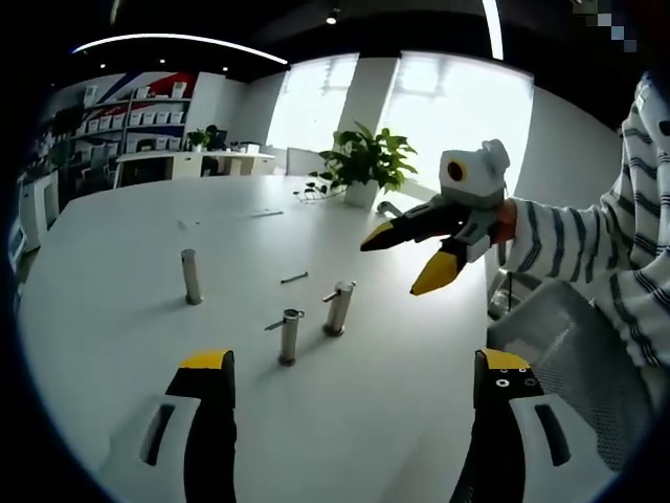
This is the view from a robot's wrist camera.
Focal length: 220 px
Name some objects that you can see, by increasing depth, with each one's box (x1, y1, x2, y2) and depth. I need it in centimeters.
metal cylinder: [278, 309, 305, 366]; 17.1 cm
metal cylinder: [181, 249, 203, 305]; 21.5 cm
metal cylinder: [323, 282, 356, 336]; 22.7 cm
green potted plant: [305, 123, 417, 210]; 82.3 cm
white desk: [117, 151, 274, 179]; 194.2 cm
green potted plant: [187, 129, 210, 152]; 225.4 cm

